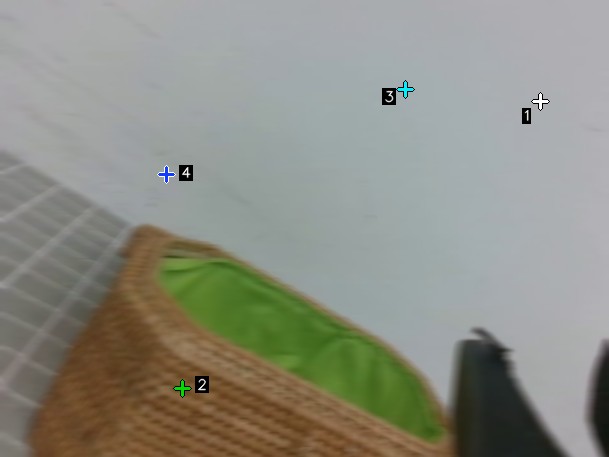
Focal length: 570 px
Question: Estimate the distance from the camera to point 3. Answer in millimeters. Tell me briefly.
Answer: 649 mm, roughly.

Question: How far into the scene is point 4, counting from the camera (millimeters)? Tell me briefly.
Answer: 704 mm.

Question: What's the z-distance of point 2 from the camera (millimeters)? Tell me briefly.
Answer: 319 mm.

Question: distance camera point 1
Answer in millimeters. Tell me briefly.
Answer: Approximately 639 mm.

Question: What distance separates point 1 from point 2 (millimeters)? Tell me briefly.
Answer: Straight line: 516 mm.

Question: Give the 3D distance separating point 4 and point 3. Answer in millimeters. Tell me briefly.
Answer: Around 302 mm, point to point.

